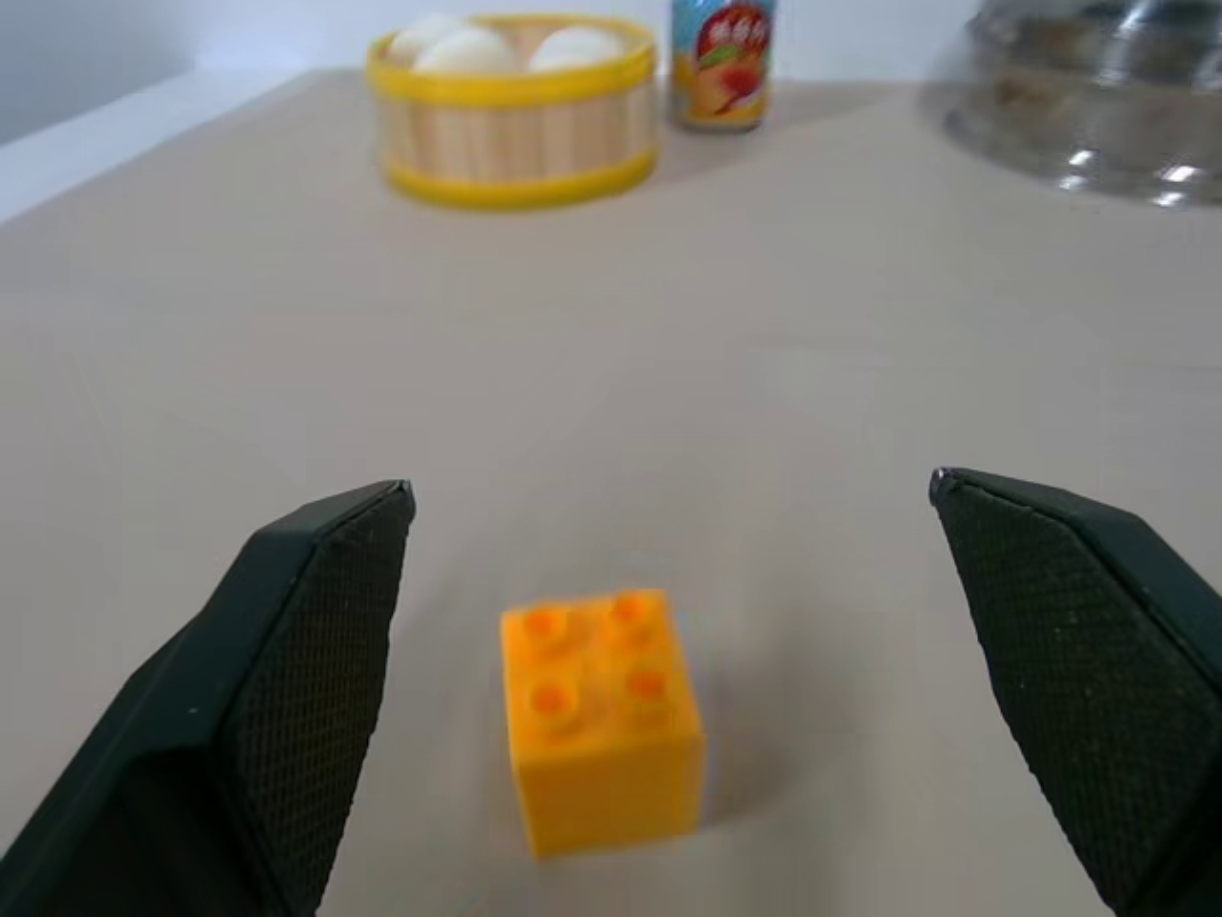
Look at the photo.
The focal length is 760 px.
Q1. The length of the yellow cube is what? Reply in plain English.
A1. Around 1.9 in, longest side.

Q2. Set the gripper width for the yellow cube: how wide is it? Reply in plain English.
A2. The yellow cube: about 1.3 in.

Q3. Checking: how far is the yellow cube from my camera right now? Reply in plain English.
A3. Looks like 5.0 in.

